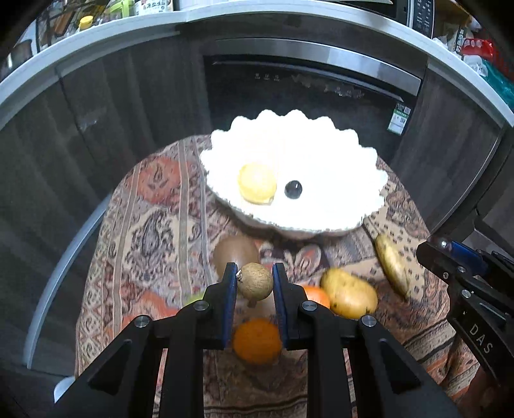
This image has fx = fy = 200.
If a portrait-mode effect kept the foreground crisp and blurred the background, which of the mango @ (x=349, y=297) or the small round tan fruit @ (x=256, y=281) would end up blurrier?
The mango.
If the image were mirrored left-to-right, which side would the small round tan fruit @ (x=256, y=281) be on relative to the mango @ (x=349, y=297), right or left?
Right.
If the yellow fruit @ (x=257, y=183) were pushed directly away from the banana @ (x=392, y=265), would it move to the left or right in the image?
Left.
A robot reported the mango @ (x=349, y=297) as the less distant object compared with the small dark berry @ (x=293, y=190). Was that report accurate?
Yes.
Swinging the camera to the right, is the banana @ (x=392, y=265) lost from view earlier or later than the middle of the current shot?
Later.
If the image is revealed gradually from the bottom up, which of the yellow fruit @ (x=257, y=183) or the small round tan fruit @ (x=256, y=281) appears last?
The yellow fruit.
